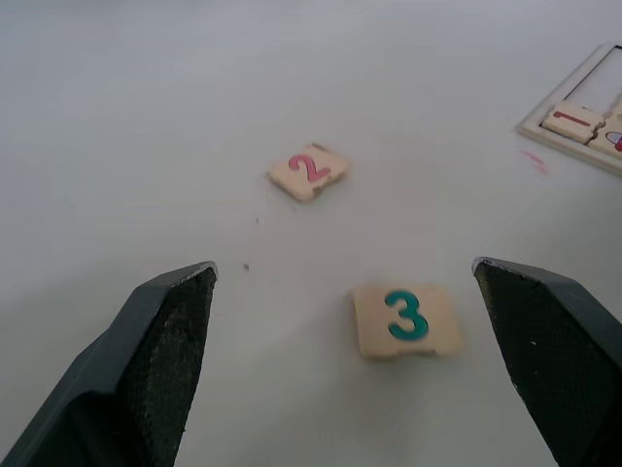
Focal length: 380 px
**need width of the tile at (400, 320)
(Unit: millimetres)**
36 millimetres

